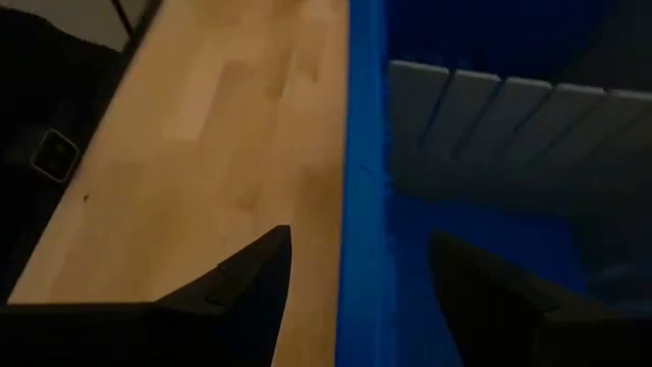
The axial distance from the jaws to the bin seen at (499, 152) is seventeen centimetres.
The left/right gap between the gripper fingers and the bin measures thirteen centimetres to the right.
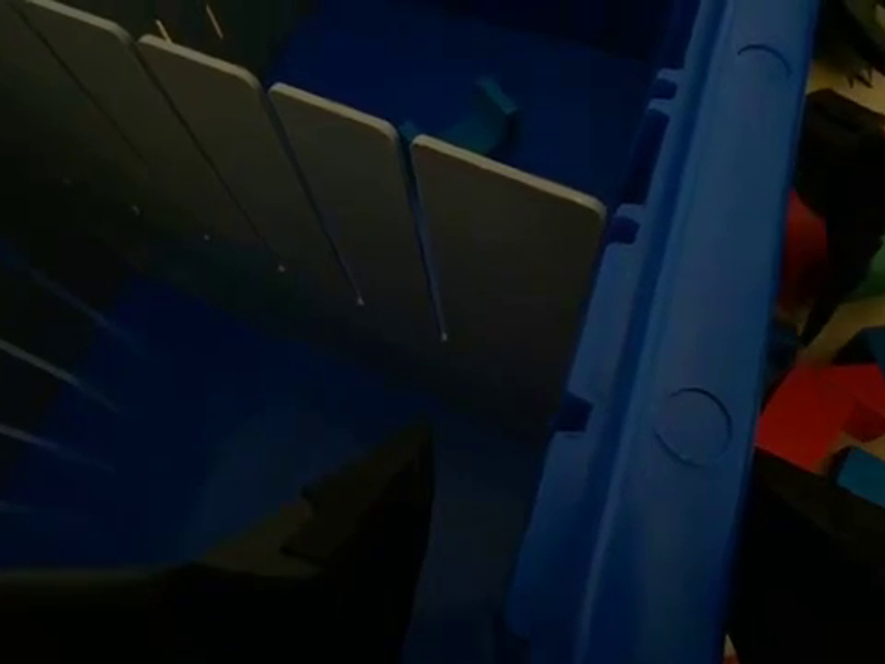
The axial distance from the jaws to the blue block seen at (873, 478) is twelve centimetres.
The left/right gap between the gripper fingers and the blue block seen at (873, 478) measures fifteen centimetres to the right.
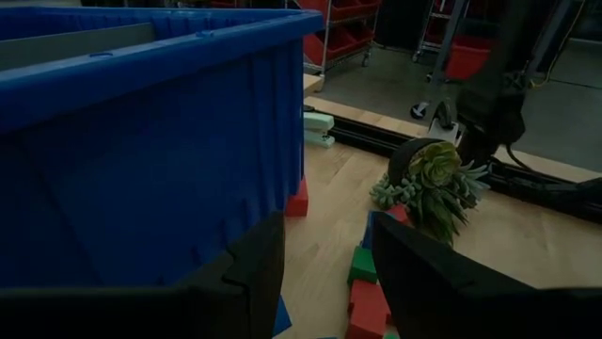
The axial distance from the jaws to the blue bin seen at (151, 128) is six centimetres.
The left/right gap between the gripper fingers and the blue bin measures nine centimetres to the left.
